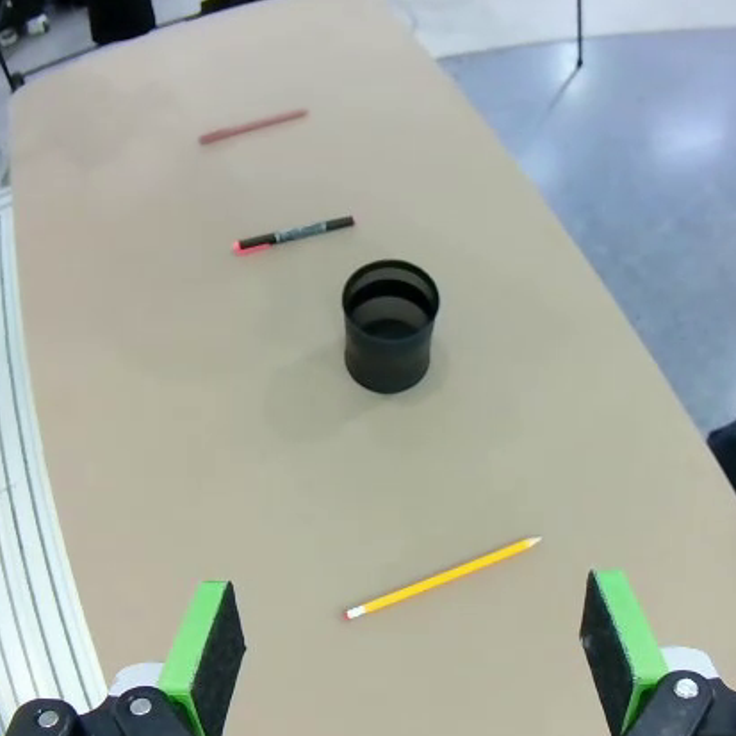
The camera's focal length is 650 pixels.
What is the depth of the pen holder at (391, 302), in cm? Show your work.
Physical size ≈ 12.0 cm
Opposite edges: (391, 261), (391, 392)
Size in pixels = 392 - 261 = 131 px
Depth = focal length · physical size / size in pixels = 650 · 12.0 / 131 = 59.5 cm
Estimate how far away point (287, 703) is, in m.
0.487
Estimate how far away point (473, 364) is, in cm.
62.4
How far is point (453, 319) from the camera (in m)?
0.644
